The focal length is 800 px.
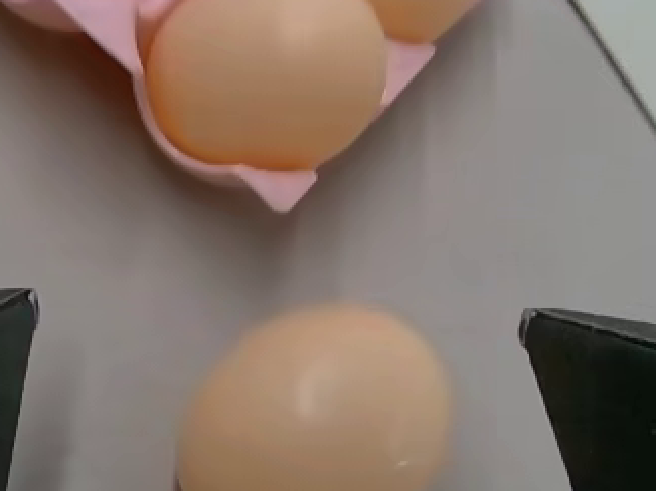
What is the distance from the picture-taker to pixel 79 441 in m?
0.125

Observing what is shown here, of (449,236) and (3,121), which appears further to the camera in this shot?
(449,236)

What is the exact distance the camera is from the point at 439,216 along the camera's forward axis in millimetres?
183

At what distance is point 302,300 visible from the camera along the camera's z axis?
6.20 inches

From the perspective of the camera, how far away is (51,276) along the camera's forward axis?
13.7 cm

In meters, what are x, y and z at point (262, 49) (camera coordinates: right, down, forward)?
(-0.011, -0.033, 0.133)

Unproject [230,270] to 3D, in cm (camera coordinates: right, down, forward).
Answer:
(-1.9, 0.5, 15.5)

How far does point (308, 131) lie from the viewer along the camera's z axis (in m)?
0.139

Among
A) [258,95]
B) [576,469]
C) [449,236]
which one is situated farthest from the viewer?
[449,236]

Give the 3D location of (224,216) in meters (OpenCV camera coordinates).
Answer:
(-0.021, -0.006, 0.161)

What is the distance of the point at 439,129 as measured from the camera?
0.199 m

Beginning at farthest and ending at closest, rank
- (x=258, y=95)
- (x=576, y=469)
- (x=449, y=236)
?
(x=449, y=236)
(x=258, y=95)
(x=576, y=469)

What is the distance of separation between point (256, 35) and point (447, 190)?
0.233ft

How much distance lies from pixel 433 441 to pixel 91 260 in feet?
0.225

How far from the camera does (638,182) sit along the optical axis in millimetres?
224

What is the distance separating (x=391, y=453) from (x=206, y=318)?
0.048 metres

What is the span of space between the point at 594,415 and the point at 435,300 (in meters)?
0.080

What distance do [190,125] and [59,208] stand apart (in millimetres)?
30

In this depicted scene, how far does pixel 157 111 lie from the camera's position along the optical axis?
0.469 feet

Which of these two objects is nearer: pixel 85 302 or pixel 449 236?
pixel 85 302

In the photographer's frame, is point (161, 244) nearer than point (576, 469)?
No

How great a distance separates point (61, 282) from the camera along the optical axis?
0.138m
